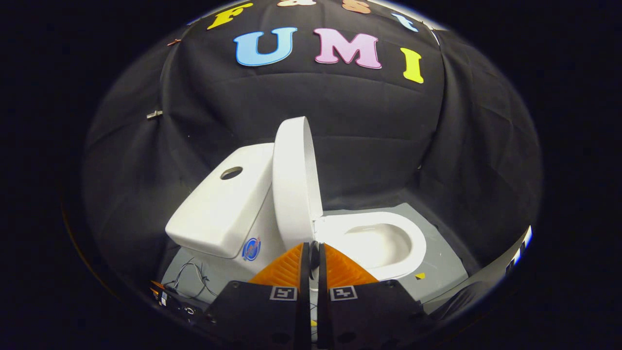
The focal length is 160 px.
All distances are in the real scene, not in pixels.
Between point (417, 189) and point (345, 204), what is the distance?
71.2 cm

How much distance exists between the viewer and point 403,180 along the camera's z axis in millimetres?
1194

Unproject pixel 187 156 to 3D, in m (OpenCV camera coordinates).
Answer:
(-0.788, -0.150, 0.713)

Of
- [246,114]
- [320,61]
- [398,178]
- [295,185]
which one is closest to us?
[295,185]

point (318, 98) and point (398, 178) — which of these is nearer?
point (318, 98)

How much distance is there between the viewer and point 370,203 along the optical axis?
1.33 metres

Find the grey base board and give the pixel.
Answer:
(444, 265)

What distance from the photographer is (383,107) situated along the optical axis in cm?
75.6

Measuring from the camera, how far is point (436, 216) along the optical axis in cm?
105.2

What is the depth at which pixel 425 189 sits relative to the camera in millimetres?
1132

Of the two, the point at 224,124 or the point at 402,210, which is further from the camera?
the point at 402,210

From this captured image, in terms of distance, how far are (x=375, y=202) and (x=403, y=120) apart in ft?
2.77

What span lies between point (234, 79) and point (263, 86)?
168 mm

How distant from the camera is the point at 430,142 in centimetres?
93.3

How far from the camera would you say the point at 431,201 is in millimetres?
1094

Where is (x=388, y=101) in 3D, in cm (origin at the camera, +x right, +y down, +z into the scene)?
(42.1, -50.4, 72.7)

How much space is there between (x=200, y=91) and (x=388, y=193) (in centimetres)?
163.6

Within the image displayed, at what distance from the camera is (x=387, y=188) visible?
1.24 m

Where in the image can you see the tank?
(218, 209)
